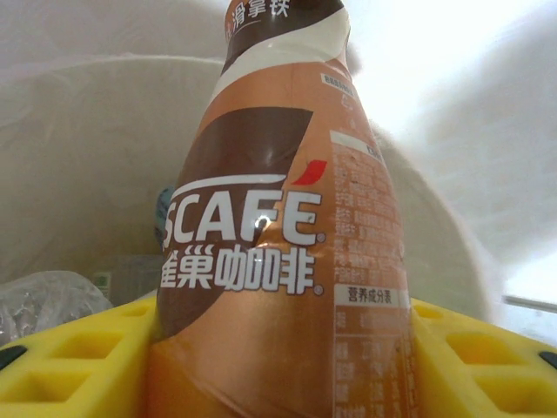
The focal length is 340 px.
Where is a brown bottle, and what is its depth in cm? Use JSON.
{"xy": [283, 302], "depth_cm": 5.6}
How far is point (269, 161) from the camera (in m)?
0.064
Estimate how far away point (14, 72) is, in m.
0.167
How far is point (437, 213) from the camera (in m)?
0.188
